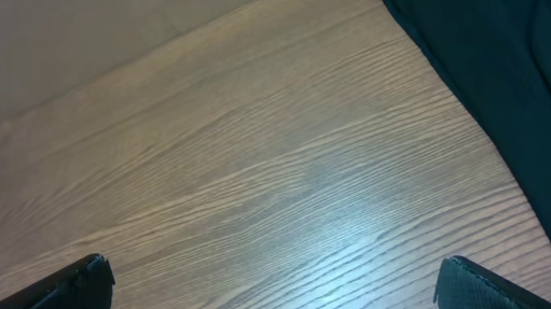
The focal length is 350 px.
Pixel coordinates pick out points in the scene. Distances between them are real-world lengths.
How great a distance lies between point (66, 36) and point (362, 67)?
564 millimetres

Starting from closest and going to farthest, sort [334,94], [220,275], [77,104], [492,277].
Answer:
1. [492,277]
2. [220,275]
3. [334,94]
4. [77,104]

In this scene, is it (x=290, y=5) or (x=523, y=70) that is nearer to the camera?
(x=523, y=70)

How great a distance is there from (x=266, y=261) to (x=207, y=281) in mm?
86

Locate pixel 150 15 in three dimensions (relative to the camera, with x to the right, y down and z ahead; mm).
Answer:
(-249, -276, 684)

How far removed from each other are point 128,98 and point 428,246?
1.952 ft

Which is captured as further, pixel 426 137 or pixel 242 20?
pixel 242 20

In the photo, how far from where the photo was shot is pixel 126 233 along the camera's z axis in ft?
1.790

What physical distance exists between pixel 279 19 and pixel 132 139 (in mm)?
360

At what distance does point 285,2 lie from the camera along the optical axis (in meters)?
0.690

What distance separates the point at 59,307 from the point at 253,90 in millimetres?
549

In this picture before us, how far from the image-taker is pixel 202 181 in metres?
0.548

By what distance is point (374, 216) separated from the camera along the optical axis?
0.445 meters

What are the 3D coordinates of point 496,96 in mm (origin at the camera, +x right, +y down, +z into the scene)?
(291, -77, 457)

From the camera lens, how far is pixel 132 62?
29.43 inches

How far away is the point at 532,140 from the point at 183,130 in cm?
50.7

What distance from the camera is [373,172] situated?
47.2cm

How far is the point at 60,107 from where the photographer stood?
750 millimetres

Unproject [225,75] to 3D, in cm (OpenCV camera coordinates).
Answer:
(-9.2, -14.6, 64.4)

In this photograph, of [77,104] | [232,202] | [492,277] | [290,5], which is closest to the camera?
[492,277]

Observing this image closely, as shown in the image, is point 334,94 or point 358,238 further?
point 334,94

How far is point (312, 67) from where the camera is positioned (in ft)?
1.938

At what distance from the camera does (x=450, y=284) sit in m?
0.091
